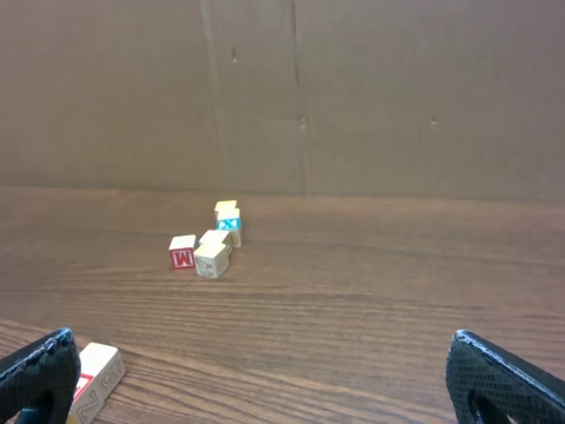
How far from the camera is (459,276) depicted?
0.42 meters

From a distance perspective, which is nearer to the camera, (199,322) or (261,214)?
(199,322)

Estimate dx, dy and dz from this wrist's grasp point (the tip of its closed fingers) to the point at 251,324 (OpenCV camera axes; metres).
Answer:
(-0.025, 0.076, 0.279)

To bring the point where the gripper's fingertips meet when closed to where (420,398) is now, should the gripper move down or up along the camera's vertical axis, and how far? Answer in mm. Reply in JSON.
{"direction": "down", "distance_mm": 105}

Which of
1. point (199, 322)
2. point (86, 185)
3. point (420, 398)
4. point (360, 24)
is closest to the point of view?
point (420, 398)

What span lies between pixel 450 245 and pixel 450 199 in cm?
13.5

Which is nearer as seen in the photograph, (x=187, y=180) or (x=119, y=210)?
(x=119, y=210)

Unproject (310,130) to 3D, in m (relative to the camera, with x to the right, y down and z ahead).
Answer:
(0.043, -0.129, 0.604)

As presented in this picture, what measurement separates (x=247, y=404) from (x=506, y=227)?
0.40 meters

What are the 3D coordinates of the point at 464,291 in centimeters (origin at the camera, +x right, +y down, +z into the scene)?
(18.3, 8.0, 39.6)

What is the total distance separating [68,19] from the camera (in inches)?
25.40

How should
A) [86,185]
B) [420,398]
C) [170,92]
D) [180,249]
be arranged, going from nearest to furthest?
[420,398] < [180,249] < [170,92] < [86,185]

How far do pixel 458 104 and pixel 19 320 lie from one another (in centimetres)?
60.6

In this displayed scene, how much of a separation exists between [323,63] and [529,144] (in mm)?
300

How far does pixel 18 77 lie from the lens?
2.416 feet

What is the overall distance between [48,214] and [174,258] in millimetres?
359

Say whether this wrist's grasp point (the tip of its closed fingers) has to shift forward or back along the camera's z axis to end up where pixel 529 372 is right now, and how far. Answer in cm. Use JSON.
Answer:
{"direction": "back", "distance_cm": 2.2}

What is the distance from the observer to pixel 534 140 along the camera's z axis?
1.717 ft

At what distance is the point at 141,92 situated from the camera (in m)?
0.66

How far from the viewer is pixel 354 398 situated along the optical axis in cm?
29.3

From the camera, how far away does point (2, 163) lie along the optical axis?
2.825 feet

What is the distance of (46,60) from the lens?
69.7cm

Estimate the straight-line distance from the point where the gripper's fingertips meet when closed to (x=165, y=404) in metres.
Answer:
0.25

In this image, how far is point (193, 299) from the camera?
41.5 centimetres

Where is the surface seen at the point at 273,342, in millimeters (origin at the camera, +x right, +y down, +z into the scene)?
(-9, 119, 351)

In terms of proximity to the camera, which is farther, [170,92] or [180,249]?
[170,92]

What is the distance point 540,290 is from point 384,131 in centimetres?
28.9
